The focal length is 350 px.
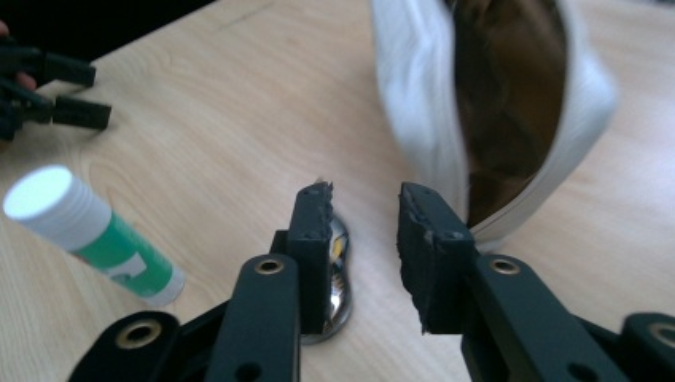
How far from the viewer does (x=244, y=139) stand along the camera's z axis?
0.281 meters

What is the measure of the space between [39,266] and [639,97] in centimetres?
44.2

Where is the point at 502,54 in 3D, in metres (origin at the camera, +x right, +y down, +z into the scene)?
(0.094, -0.077, 0.196)

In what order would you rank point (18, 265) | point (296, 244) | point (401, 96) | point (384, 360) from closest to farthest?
point (296, 244) < point (401, 96) < point (384, 360) < point (18, 265)

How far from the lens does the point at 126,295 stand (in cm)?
20.8

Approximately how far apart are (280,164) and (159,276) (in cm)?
11.1

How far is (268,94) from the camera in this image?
31.4cm

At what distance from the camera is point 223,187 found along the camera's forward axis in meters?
0.252

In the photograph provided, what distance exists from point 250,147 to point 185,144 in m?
0.059

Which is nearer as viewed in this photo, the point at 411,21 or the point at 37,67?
the point at 411,21

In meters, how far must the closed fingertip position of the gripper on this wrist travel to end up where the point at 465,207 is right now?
0.071

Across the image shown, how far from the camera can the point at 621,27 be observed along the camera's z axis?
1.025 ft

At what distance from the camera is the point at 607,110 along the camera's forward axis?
0.127 meters

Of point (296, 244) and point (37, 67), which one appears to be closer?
point (296, 244)

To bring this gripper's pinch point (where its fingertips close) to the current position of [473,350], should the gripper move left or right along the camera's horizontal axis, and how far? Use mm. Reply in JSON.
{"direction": "right", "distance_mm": 20}

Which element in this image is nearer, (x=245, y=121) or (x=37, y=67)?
(x=245, y=121)

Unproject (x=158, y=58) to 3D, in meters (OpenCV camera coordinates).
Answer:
(-0.198, -0.147, 0.382)

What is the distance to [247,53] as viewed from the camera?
14.28 inches

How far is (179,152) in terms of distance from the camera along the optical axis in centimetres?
28.2

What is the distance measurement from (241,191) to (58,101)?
6.87 inches

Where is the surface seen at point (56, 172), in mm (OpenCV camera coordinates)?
(-110, -7, 135)

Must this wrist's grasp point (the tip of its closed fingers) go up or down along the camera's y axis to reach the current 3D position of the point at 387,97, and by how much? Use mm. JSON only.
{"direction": "up", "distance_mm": 47}

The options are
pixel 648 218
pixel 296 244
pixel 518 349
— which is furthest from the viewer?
pixel 648 218

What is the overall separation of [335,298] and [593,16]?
36.3 cm

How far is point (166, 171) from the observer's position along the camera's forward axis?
0.885 feet

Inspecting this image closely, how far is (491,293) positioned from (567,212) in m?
0.180

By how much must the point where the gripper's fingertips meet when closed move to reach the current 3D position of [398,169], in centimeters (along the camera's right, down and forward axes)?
(3.4, -2.1, 12.9)
